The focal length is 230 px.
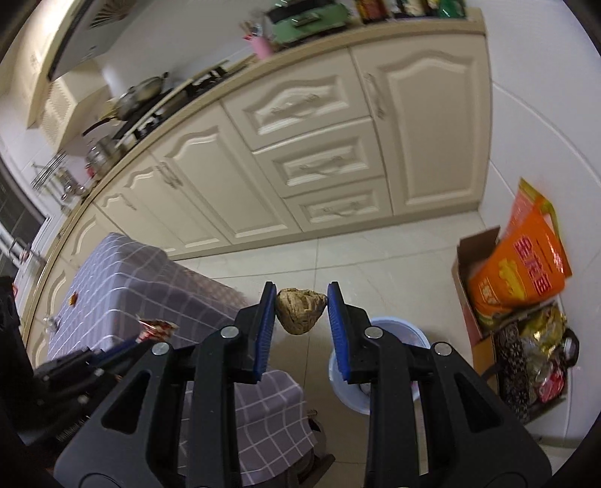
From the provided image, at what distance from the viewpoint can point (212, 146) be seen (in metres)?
0.732

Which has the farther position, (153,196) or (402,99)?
(153,196)

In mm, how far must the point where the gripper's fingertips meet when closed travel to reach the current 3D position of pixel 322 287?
843

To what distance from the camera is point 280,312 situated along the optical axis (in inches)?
4.52

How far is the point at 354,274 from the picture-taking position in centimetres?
92.6

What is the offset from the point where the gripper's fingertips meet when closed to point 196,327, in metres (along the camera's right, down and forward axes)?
(-0.173, 0.119, 0.199)

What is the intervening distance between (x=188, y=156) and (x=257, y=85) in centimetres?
39.5

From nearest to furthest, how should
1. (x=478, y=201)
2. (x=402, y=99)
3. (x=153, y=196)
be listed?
(x=402, y=99), (x=478, y=201), (x=153, y=196)

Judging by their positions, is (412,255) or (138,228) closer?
(412,255)

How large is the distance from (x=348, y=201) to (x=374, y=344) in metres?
0.837

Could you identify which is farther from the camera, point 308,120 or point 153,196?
point 153,196

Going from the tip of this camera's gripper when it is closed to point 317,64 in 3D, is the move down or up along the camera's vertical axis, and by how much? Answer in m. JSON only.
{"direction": "up", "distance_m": 0.477}

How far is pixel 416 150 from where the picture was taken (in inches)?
26.01

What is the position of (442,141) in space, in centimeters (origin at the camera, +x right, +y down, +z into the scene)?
(45.4, -29.2, 61.2)

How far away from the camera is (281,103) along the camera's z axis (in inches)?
23.64

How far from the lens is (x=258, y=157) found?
2.500 feet

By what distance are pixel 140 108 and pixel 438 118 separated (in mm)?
1281

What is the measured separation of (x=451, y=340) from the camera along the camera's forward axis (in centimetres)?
60.2

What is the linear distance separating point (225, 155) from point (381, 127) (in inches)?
21.00

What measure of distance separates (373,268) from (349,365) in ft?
2.920

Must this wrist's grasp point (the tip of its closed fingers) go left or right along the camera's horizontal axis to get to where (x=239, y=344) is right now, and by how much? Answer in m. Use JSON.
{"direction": "left", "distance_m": 0.024}

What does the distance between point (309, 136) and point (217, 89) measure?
326mm

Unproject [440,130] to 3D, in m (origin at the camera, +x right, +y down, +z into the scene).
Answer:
(0.433, -0.317, 0.585)

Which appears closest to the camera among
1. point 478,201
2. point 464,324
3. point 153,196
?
point 464,324

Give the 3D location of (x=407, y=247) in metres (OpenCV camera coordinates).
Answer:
(0.439, 0.066, 0.896)

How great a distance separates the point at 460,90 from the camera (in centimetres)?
46.1

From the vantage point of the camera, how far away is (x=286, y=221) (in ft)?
3.340
